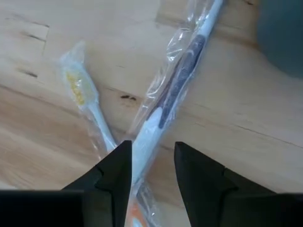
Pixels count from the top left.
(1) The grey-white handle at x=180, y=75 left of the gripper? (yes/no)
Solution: No.
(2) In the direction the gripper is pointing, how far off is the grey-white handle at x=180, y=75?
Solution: Estimated 3.7cm.
